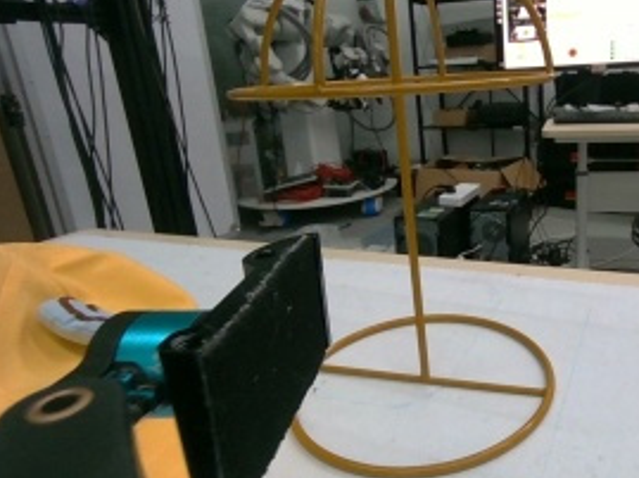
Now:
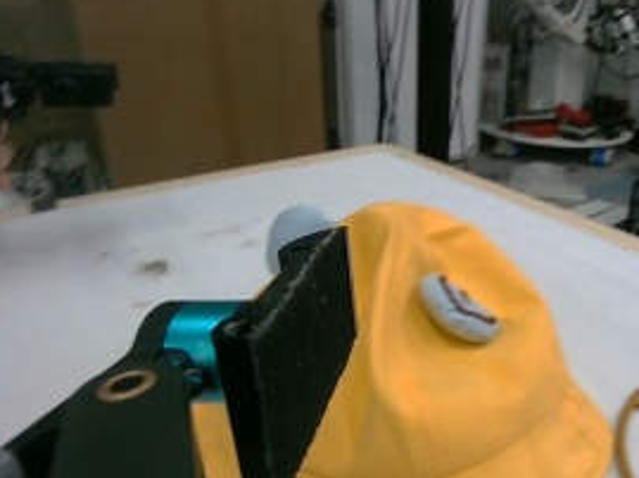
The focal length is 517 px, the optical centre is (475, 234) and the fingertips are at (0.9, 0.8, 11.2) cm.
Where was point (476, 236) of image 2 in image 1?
[118, 261]
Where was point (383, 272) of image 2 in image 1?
out of view
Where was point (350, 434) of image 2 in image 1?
out of view
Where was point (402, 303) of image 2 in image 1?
[16, 328]
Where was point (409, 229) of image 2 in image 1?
[23, 264]
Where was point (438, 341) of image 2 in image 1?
[62, 352]
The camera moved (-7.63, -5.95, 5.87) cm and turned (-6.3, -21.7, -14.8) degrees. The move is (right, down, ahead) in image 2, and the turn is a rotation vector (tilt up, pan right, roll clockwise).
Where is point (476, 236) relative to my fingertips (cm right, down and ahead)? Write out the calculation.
In image 1: (118, 261)
Lens distortion: small
Corrected for the turn = (118, 261) rotated by (6.3, 21.7, 14.8) degrees = (364, 149)
Parallax in x = 364 − 476 = -112 px
Pixels from centre = 364 − 475 = -111 px
Depth = (focal length × move right − pixels from centre × move ahead) / parallax = (517 × (-7.63) − (-111) × 5.87) / (-112) = (-3944.71 − (-651.57)) / (-112) = -3293.14 / (-112) = 29.4 cm
Right of the camera = (x − centre x) × depth / focal length = (476 − 475) × 29.4 / 517 = 0.1 cm
Down from the camera = (y − centre y) × depth / focal length = (236 − 234) × 29.4 / 517 = 0.1 cm
From the fingertips = (right, down, depth) − fingertips = (0.1, 0.1, 29.4) − (0.9, 0.8, 11.2) = (-0.8, -0.7, 18.2) cm
Between the fingers? no
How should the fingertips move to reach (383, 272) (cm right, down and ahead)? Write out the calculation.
In image 1: out of view, so can't triangulate
Depth ≈ 23.2 cm
Right of the camera = (x − centre x) × depth / focal length = (383 − 475) × 23.2 / 517 = -4.1 cm
Down from the camera = (y − centre y) × depth / focal length = (272 − 234) × 23.2 / 517 = 1.7 cm
From the fingertips = (right, down, depth) − fingertips = (-4.1, 1.7, 23.2) − (0.9, 0.8, 11.2) = (-5.0, 0.9, 12.0) cm
Between the fingers? no
